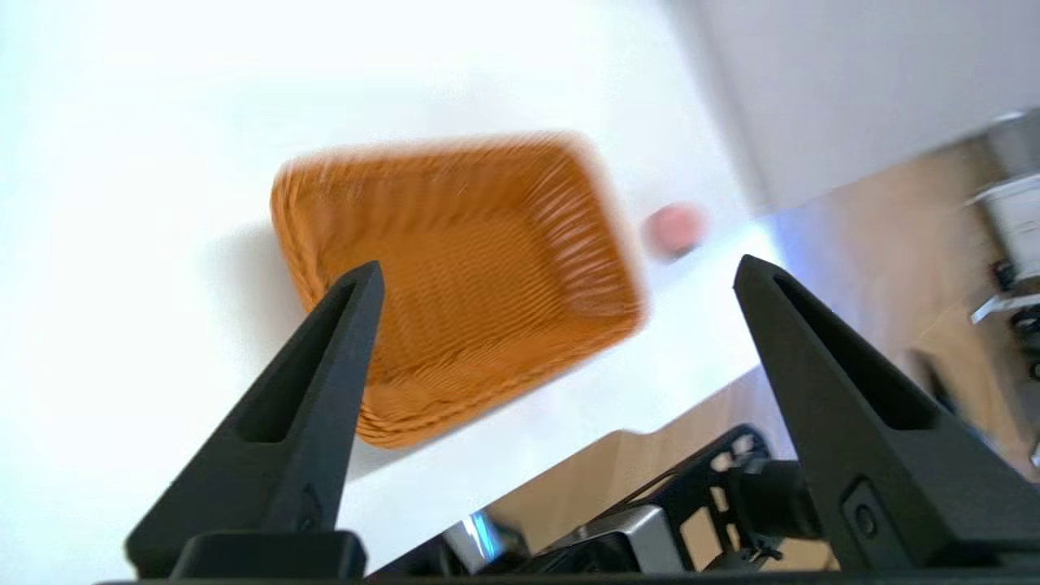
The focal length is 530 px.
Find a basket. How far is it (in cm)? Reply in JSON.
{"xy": [474, 216], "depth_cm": 51.1}
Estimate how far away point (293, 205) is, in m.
0.34
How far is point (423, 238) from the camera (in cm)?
47.7
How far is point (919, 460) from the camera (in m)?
0.07
